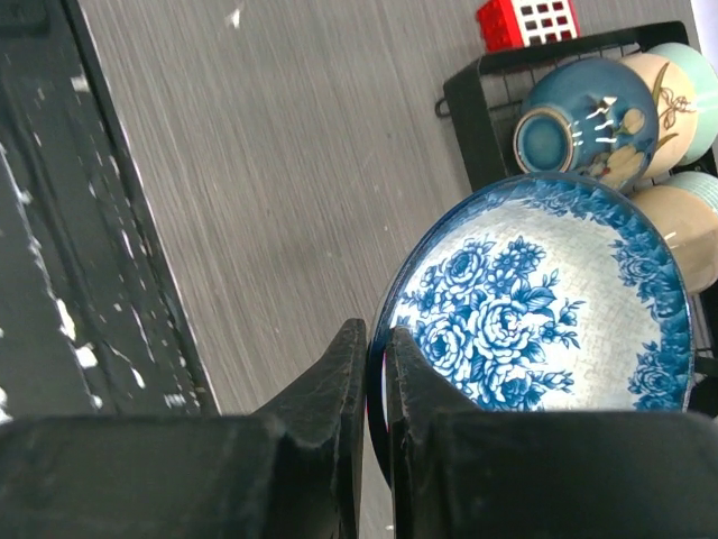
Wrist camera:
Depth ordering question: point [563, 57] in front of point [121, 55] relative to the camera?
No
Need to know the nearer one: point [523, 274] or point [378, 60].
Point [523, 274]
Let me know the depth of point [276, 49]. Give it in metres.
0.382 metres
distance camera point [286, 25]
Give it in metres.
0.386 metres
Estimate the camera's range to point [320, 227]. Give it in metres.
0.390 metres
